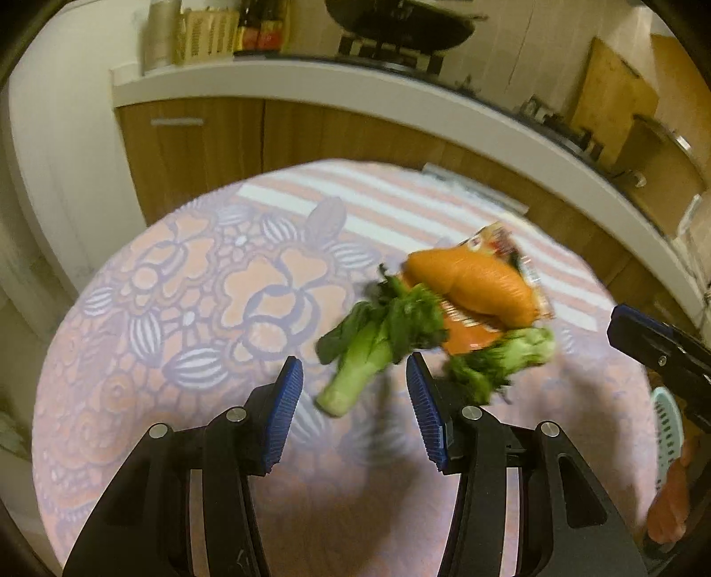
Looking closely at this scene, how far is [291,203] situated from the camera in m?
0.209

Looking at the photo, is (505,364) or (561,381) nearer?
(505,364)

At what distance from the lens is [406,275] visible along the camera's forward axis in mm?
181

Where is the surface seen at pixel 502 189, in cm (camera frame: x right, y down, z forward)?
(18.0, -13.0, 28.4)

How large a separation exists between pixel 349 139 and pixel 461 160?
0.138 meters

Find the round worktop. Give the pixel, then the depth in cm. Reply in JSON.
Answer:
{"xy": [187, 284], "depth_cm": 14.9}

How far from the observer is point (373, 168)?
10.66 inches

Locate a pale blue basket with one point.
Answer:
(667, 422)

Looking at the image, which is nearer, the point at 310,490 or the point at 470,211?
the point at 310,490

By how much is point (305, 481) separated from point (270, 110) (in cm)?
39.1

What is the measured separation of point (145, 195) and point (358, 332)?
0.644 m

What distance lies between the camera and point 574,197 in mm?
240

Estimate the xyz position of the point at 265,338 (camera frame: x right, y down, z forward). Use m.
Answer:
(-0.048, 0.024, 0.141)

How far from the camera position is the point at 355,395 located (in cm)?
12.4

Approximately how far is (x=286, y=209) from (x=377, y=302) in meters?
0.107

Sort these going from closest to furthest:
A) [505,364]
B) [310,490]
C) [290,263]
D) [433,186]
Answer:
[310,490] → [505,364] → [290,263] → [433,186]

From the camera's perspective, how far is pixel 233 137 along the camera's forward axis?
0.329 m

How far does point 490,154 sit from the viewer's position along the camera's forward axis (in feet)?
0.823

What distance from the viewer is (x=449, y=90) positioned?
0.274 m
